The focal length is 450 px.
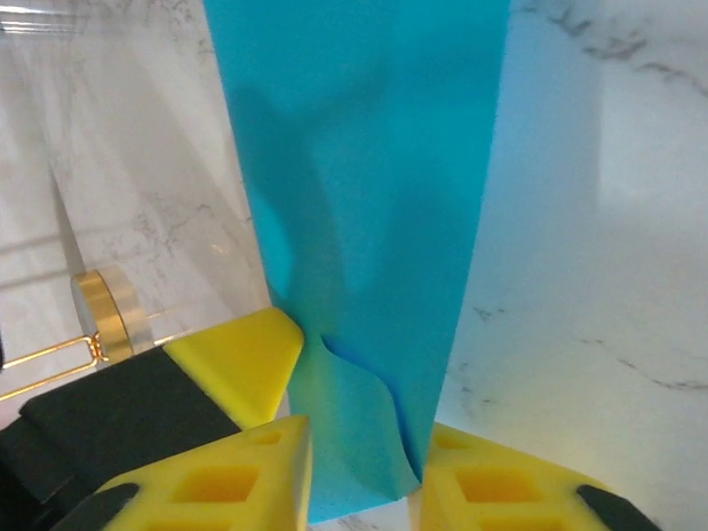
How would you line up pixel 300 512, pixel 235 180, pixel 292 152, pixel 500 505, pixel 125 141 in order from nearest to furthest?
1. pixel 500 505
2. pixel 300 512
3. pixel 292 152
4. pixel 235 180
5. pixel 125 141

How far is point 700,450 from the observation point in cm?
6.2

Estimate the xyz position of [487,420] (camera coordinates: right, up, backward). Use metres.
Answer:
(0.028, -0.032, -0.092)

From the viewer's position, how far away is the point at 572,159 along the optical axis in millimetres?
65

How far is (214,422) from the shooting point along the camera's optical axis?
110mm

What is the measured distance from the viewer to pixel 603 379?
70mm

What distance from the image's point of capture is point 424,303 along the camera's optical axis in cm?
8.9

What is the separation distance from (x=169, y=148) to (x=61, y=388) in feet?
0.386

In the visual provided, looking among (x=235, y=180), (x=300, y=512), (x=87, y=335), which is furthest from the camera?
(x=87, y=335)

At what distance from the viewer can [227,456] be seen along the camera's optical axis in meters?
0.073

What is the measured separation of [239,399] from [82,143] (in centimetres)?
30.4

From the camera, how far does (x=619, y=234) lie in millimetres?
63

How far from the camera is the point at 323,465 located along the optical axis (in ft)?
0.447

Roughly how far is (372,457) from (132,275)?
273mm

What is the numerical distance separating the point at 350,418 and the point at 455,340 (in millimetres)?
39

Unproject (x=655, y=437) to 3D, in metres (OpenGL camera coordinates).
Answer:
(0.045, -0.026, -0.066)

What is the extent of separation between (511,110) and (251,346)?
0.290 feet

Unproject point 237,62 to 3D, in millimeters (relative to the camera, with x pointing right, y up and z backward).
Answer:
(-30, 52, -115)

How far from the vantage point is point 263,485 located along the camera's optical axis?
0.064m

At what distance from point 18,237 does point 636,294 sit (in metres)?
0.658

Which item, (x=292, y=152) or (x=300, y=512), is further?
(x=292, y=152)

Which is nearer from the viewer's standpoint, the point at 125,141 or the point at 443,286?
the point at 443,286

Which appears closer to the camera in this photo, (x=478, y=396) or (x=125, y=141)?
(x=478, y=396)
